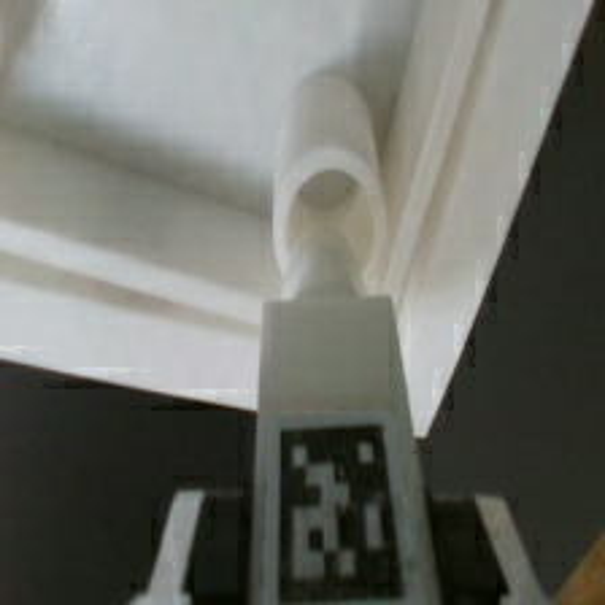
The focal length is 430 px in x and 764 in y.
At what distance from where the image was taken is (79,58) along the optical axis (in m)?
0.129

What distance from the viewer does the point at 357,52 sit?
13.3 centimetres

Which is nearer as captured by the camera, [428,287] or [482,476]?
[428,287]

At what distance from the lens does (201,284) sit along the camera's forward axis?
13.5 centimetres

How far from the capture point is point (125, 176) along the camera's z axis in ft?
0.466

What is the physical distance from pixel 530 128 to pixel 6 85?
15.3 centimetres

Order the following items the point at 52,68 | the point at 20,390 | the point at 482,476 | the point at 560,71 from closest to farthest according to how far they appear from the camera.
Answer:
the point at 560,71
the point at 52,68
the point at 20,390
the point at 482,476

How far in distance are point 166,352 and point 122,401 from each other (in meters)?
0.058

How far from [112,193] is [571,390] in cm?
20.0

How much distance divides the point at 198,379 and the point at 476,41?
0.341 feet

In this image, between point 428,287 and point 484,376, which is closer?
point 428,287

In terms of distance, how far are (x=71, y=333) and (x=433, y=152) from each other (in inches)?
4.60

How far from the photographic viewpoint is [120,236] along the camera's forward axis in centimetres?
13.1

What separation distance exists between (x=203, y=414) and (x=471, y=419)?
126 millimetres

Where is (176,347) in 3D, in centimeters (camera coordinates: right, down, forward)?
(-4.4, 0.9, 14.3)

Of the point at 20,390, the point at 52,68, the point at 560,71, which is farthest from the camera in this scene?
the point at 20,390

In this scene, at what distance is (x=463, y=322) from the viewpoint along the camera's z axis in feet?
0.460

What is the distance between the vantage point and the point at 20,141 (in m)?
0.135

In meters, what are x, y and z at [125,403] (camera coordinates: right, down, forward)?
(-0.080, 0.026, 0.189)

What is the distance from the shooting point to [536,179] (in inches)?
6.06

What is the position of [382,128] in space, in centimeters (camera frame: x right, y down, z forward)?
(2.5, -3.2, 14.2)

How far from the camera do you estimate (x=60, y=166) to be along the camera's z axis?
135mm

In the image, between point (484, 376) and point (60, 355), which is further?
point (484, 376)
